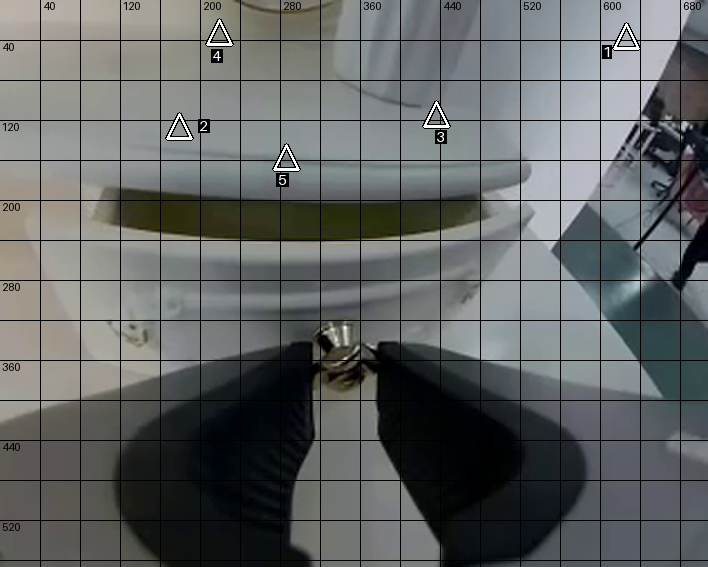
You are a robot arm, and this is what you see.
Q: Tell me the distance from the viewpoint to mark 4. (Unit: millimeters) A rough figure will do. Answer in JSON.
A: {"estimate_mm": 142}
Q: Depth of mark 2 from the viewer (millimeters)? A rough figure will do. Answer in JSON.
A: {"estimate_mm": 80}
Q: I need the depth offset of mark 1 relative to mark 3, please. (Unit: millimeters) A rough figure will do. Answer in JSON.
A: {"estimate_mm": 141}
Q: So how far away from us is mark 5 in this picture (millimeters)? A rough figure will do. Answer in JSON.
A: {"estimate_mm": 85}
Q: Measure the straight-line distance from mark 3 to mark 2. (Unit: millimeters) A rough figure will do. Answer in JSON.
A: {"estimate_mm": 110}
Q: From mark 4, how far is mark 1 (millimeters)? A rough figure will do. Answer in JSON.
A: {"estimate_mm": 467}
